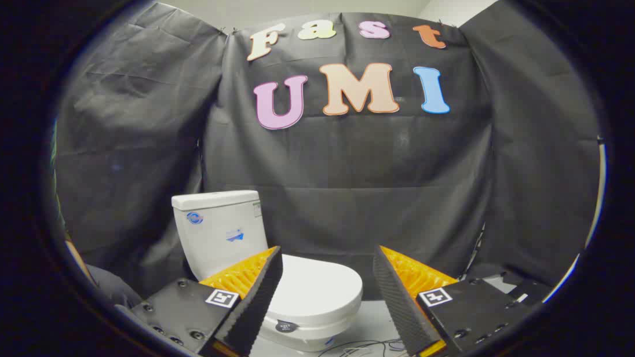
Prompt: What's the as-the-crow-flies distance from the tank at x=221, y=229 to point x=427, y=164?
Response: Around 36.5 in.

Prompt: Give me the direct distance from the black wall at x=350, y=163 to point x=186, y=190.
Response: Somewhere around 33.1 in.

Prompt: Along the viewing direction, how far away is the black wall at x=350, y=163?
Response: Maybe 33.8 in.

Prompt: Seen from the camera, which is farther off, point x=255, y=187 or the tank at x=221, y=229?
Response: Point x=255, y=187 lies farther out.

Prompt: Calculate the distance from point x=399, y=71 to point x=284, y=211.
Response: Somewhere around 39.7 in.

Prompt: From this vantage point, how far off is point x=427, y=164?
Response: 31.1 in.

Prompt: From this vantage point, how far off is point x=288, y=57?
Response: Close to 33.3 in.

